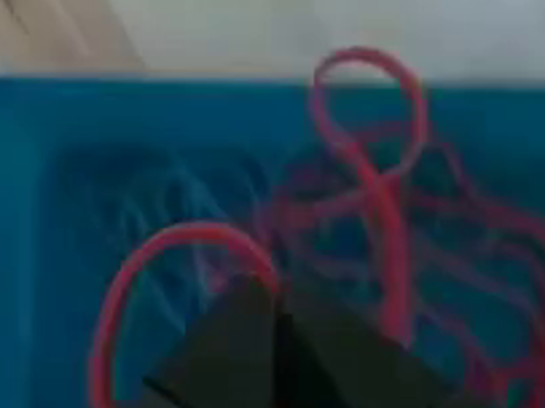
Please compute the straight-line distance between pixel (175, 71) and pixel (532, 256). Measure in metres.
About 0.113 meters
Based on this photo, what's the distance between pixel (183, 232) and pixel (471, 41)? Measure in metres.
About 0.097 meters
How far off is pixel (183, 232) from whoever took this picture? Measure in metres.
About 0.249 meters
